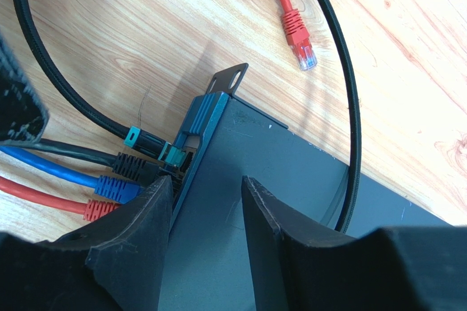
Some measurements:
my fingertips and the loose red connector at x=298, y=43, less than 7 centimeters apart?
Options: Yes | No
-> No
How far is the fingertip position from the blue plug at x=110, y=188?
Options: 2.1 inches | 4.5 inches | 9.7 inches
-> 2.1 inches
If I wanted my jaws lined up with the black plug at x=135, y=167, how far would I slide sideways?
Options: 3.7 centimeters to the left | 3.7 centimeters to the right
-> 3.7 centimeters to the left
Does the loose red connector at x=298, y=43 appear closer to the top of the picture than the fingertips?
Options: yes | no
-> yes
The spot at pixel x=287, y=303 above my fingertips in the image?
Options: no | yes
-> no
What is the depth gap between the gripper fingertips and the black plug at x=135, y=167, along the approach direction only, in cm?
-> 0.5 centimeters
